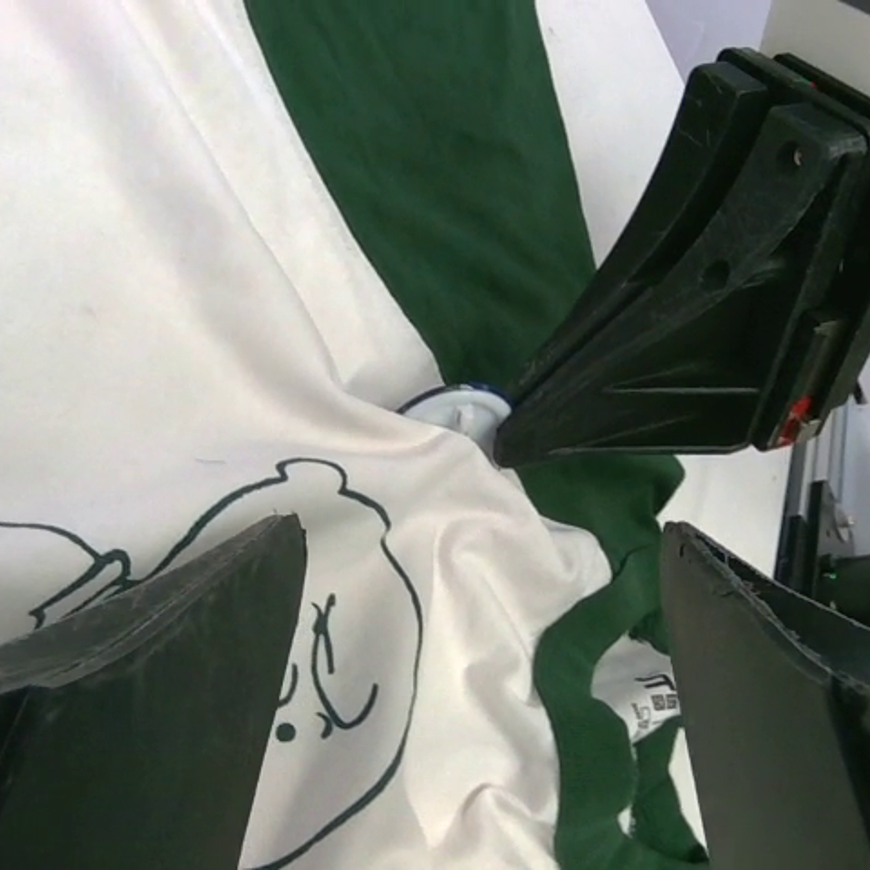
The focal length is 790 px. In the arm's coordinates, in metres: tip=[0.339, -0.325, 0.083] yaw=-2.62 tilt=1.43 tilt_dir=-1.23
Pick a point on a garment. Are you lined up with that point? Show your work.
Garment: pixel (151, 231)
Going straight down, the gripper lands at: (265, 592)
Offset right in the image ≈ -0.047 m
Offset up in the image ≈ 0.078 m
Image right, in the arm's axes = (cos(yaw), sin(yaw)) = (cos(-2.62), sin(-2.62)) = (-0.867, -0.498)
Image up, in the arm's axes = (-sin(yaw), cos(yaw)) = (0.498, -0.867)
Move = offset right × image right + offset up × image up = -0.047 × (-0.867, -0.498) + 0.078 × (0.498, -0.867) = (0.080, -0.044) m
Goal = tip + move = (0.339, -0.325) + (0.080, -0.044) = (0.419, -0.369) m
Length of the move = √(0.080² + (-0.044)²) = 0.091 m
Lined up (within 0.02 m)? 0.091 ≥ 0.02, so no
